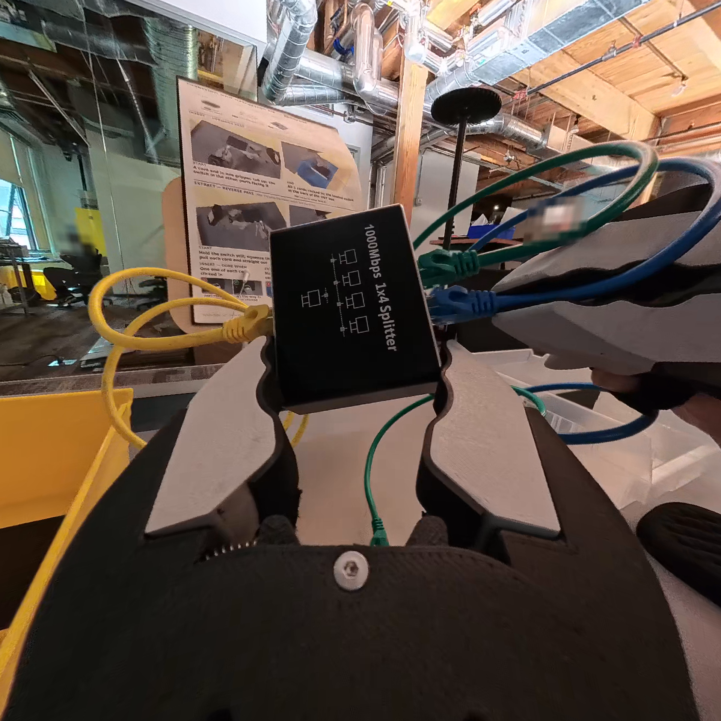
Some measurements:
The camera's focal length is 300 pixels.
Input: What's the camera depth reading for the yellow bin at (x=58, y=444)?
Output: approx. 28 centimetres
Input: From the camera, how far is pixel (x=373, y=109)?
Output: approx. 303 centimetres
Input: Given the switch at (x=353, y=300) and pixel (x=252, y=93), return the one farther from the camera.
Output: pixel (x=252, y=93)
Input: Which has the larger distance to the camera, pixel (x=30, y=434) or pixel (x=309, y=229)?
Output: pixel (x=30, y=434)
